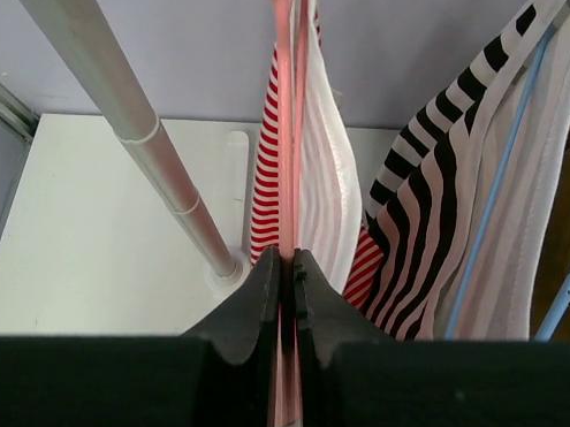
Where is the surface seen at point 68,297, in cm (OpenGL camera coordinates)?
(-26.0, -10.1, -54.6)

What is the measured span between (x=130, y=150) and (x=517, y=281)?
0.187m

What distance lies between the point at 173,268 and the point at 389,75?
0.338 meters

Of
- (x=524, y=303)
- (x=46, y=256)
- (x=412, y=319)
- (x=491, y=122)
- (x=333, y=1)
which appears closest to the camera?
(x=524, y=303)

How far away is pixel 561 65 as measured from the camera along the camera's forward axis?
0.212m

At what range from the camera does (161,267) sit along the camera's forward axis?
1.804 feet

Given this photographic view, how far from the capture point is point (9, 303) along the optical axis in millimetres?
549

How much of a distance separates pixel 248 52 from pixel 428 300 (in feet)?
1.035

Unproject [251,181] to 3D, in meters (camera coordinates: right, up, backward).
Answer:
(-0.042, 0.041, -0.574)

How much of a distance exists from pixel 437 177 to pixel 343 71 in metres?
0.193

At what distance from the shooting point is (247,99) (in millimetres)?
561

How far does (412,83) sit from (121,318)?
0.431 m

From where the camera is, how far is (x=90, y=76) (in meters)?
0.162

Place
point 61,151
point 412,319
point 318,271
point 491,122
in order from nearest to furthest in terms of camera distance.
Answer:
point 318,271
point 491,122
point 412,319
point 61,151

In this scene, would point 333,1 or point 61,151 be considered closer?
point 333,1

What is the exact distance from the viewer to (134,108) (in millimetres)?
187

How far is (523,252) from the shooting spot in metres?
0.197

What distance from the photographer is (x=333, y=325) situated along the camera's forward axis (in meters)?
0.083

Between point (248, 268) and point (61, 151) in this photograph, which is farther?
point (61, 151)

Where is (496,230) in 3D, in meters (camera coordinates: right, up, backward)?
(0.113, -0.009, -0.236)

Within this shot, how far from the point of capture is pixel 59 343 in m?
0.035

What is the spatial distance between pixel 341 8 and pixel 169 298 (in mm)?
369

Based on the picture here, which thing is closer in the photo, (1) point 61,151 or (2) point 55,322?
(2) point 55,322
